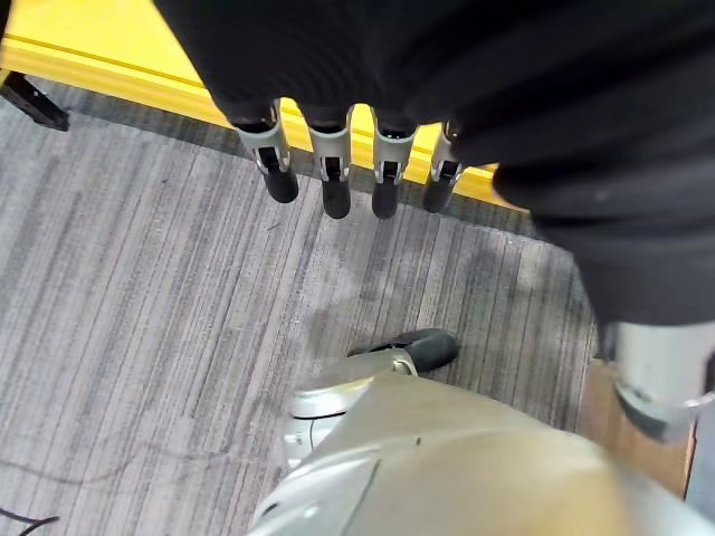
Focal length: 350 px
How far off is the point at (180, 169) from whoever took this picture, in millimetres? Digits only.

611

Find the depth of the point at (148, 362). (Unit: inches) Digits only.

21.9

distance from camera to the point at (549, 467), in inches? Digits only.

4.3

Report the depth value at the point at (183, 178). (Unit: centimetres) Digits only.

60.9

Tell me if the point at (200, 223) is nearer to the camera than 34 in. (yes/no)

yes

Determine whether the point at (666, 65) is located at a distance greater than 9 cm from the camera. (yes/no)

no

